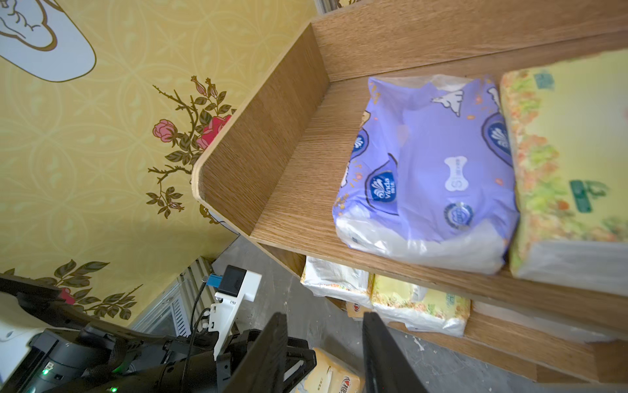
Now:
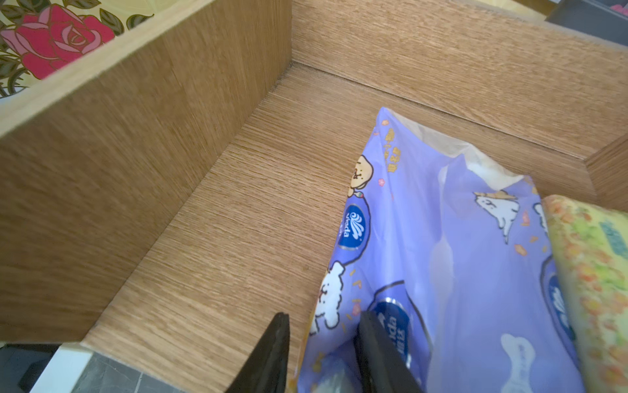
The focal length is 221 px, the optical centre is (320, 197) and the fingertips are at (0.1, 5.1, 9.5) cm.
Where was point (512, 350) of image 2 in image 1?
[451, 163]
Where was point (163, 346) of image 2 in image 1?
[280, 233]
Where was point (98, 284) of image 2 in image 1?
[251, 208]
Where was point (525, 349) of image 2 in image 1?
[460, 160]
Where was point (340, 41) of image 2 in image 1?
[354, 53]
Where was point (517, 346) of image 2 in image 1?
[455, 160]
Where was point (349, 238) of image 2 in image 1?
[354, 149]
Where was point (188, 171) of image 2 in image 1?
[280, 157]
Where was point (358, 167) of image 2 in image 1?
[362, 117]
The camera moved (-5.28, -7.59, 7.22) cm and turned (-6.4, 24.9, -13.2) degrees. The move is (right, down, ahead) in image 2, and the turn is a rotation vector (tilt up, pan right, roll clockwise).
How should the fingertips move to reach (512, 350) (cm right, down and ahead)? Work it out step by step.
In image 1: (451, 163)
Lens distortion: small
Corrected for the turn = (451, 163) rotated by (6.4, -24.9, 13.2) degrees = (350, 161)
Shift in y = 161 − 350 = -189 px
Pixels from centre = 161 − 197 = -36 px
Depth = (focal length × move down − pixels from centre × move ahead) / shift = (221 × (-7.59) − (-36) × 7.22) / (-189) = (-1677.39 − (-259.92)) / (-189) = -1417.47 / (-189) = 7.5 cm
Right of the camera ≈ 6.6 cm
Down from the camera ≈ 4.9 cm
Offset = (right, down, depth) − fingertips = (6.6, 4.9, 7.5) − (0.1, 5.1, 9.5) = (6.5, -0.2, -2.0) cm
Is that point where the fingertips would close? no
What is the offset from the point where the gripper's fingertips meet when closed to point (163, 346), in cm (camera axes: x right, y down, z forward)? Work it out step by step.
In image 1: (280, 233)
Lens distortion: small
Corrected for the turn = (280, 233) rotated by (6.4, -24.9, 13.2) degrees = (160, 188)
Shift in y = 188 − 346 = -158 px
Pixels from centre = 188 − 197 = -9 px
Depth = (focal length × move down − pixels from centre × move ahead) / shift = (221 × (-7.59) − (-9) × 7.22) / (-158) = (-1677.39 − (-64.98)) / (-158) = -1612.41 / (-158) = 10.2 cm
Right of the camera ≈ -7.3 cm
Down from the camera ≈ 6.4 cm
Offset = (right, down, depth) − fingertips = (-7.3, 6.4, 10.2) − (0.1, 5.1, 9.5) = (-7.4, 1.3, 0.7) cm
Is that point where the fingertips would close? no
